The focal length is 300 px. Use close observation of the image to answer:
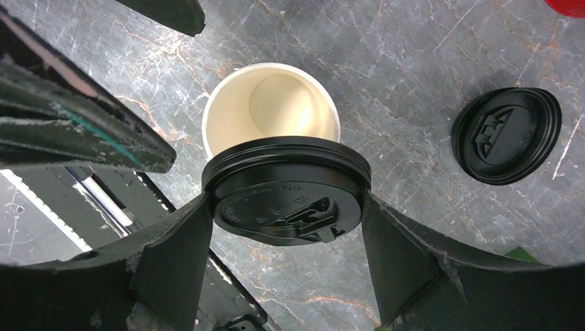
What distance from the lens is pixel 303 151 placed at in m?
0.127

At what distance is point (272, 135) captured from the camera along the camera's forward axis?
0.305 metres

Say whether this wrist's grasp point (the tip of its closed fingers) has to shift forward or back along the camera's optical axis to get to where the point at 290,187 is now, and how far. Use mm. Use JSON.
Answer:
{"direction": "back", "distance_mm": 23}

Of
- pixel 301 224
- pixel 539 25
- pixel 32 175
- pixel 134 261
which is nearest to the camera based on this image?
pixel 134 261

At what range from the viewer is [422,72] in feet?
0.920

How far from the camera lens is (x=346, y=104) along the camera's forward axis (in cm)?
29.3

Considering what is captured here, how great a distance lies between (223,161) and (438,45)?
241 mm

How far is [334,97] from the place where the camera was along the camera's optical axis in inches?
11.45

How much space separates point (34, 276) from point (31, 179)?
1.233 feet

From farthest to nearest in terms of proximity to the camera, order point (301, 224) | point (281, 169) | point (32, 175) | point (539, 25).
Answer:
point (32, 175) > point (539, 25) > point (301, 224) > point (281, 169)

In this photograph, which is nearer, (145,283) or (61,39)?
(145,283)

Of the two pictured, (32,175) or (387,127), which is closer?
(387,127)

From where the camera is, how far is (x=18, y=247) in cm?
36.0

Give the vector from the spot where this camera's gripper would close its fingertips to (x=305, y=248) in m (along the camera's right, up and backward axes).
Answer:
(0.018, -0.081, -0.205)

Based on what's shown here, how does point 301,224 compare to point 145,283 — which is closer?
point 145,283

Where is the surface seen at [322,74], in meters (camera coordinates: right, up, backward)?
(0.030, 0.087, -0.284)

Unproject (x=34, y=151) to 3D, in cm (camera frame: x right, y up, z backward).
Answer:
(-7.9, 0.5, -9.1)

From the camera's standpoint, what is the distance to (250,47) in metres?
0.276

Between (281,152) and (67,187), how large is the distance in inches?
12.56

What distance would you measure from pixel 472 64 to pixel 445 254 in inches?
10.55

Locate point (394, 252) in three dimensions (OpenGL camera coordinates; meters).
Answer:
(0.035, -0.029, -0.101)

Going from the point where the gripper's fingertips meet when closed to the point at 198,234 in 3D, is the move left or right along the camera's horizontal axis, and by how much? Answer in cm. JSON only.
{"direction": "left", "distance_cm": 3.6}

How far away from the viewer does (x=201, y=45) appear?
10.89 inches

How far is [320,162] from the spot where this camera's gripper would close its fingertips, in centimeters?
3.1

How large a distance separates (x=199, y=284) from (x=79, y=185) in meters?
0.287

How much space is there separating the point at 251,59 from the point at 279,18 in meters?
0.044

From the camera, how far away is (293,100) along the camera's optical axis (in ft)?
0.958
